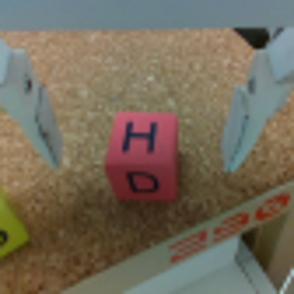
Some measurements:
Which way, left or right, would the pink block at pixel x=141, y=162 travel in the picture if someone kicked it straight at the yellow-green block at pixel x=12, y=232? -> left
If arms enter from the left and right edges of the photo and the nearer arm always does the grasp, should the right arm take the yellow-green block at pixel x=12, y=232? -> no
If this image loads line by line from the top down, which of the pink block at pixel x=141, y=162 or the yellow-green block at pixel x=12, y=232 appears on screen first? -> the pink block
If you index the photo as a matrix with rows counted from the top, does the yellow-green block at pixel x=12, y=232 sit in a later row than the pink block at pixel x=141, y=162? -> yes
